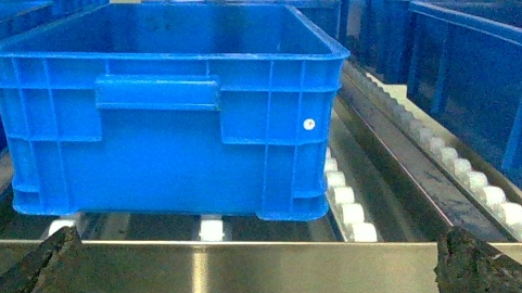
Prompt: Is the target, the blue crate at <165, 109>, left or right of where the fingers are?
Response: left

Prompt: How far in front of the tool tip does the blue crate at <165, 109> sit along the tool axis, ignoring sideways offset? (Unit: millimeters) Roughly is fine. Digits only.
Response: 248

